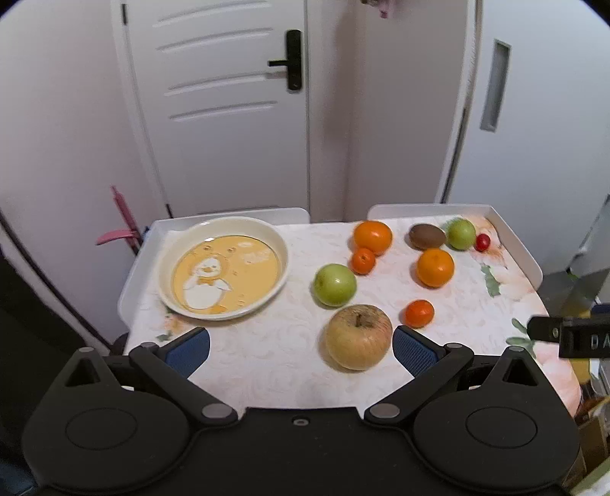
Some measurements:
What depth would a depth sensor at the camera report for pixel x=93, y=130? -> 76.2 centimeters
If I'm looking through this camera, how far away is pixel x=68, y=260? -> 67.5 centimeters
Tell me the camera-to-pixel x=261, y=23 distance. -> 81.9 centimeters
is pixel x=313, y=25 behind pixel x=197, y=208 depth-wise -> no
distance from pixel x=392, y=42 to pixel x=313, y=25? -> 47.9 centimeters
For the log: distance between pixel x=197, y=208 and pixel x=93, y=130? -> 73.3 centimeters
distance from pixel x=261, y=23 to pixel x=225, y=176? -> 75.7 centimeters
